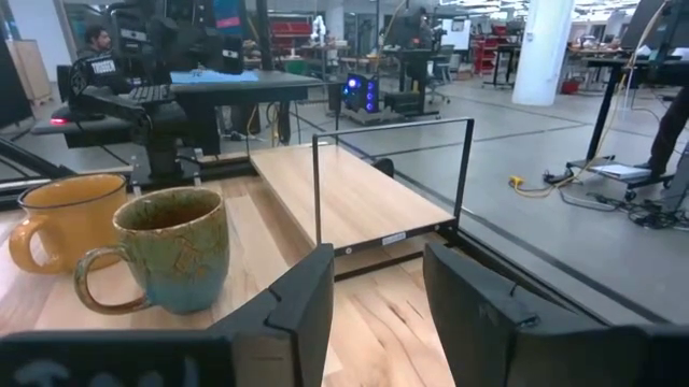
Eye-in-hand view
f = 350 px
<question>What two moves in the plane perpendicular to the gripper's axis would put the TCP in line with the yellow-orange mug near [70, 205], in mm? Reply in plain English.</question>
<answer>The alignment correction needed for the yellow-orange mug near [70, 205] in the end effector's frame is 324 mm to the left and 94 mm down.</answer>
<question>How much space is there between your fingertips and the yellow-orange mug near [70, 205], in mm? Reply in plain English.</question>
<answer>The yellow-orange mug near [70, 205] is located 431 mm from the end effector's fingertips.</answer>
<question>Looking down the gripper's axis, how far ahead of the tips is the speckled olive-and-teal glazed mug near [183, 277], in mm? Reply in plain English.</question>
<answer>Counting only the direction the gripper points, the speckled olive-and-teal glazed mug near [183, 277] is ahead of the jaw tips by 187 mm.</answer>
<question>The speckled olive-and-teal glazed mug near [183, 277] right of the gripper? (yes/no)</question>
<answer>No.</answer>
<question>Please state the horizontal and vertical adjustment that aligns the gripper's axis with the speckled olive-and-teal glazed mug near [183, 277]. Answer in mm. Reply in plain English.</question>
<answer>The alignment correction needed for the speckled olive-and-teal glazed mug near [183, 277] in gripper coordinates is 165 mm to the left and 135 mm down.</answer>
